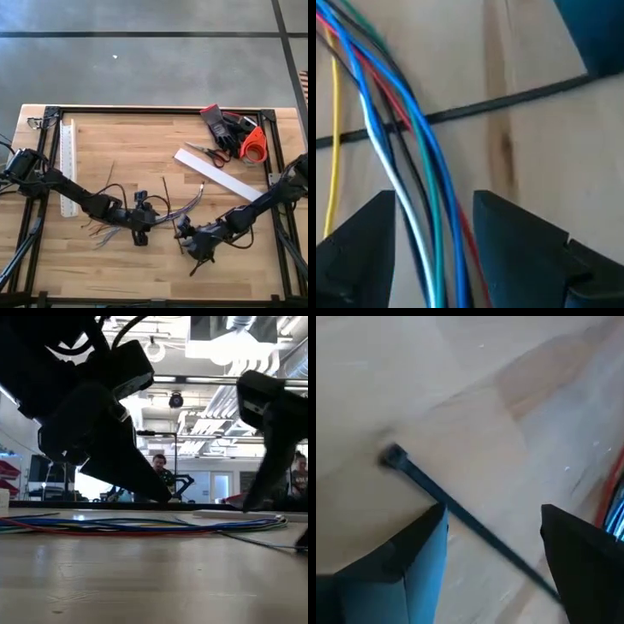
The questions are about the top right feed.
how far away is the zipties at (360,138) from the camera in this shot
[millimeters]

About 156 mm

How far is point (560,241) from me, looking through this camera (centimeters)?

About 7.8 cm

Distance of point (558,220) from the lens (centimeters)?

About 14.4 cm

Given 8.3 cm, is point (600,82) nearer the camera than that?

No

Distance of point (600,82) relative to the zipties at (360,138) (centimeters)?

About 10.5 cm

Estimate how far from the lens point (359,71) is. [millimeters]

About 167 mm

